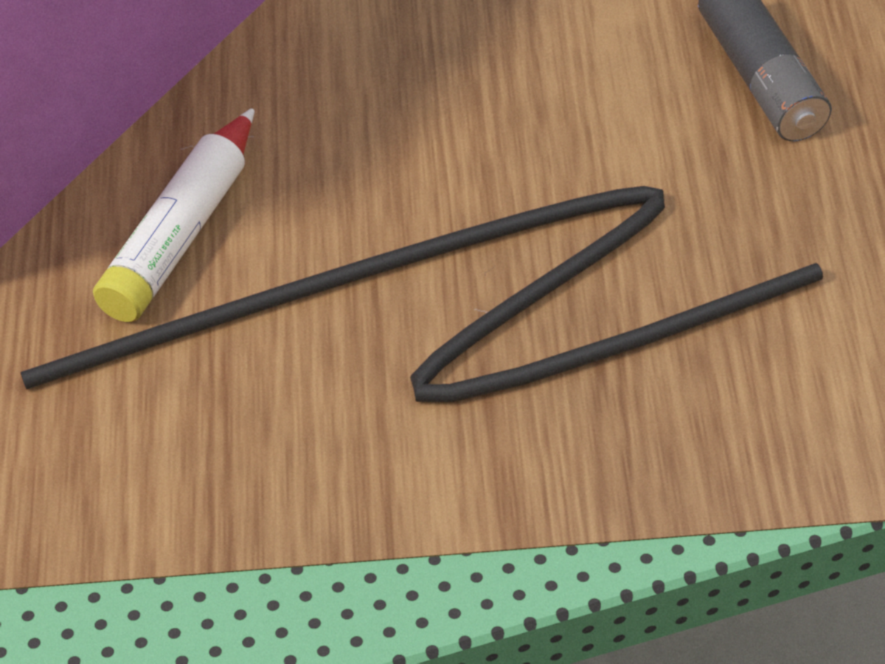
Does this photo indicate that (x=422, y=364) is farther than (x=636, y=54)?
No

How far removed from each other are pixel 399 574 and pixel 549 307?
116 mm

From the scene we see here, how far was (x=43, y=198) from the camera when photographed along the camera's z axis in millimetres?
770

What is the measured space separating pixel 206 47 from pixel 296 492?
0.207m

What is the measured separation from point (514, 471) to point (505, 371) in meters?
0.036

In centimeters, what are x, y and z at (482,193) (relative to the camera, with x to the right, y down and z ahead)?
(1.4, -4.8, 76.8)

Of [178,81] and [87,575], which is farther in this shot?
[178,81]

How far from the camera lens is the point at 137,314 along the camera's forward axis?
0.729 metres

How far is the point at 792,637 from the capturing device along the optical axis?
4.461 ft

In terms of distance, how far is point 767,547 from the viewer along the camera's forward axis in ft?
2.192

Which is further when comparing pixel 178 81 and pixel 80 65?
pixel 178 81

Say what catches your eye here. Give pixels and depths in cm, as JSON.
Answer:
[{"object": "battery", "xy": [768, 66], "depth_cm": 77.5}]

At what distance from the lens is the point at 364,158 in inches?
30.78

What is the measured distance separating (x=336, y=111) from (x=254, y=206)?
5.4 cm

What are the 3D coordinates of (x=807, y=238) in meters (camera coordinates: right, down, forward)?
(0.124, -0.032, 0.748)

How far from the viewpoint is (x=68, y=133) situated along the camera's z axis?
0.766 meters

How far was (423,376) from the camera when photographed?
70.8 cm

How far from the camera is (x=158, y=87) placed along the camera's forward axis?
0.802 metres
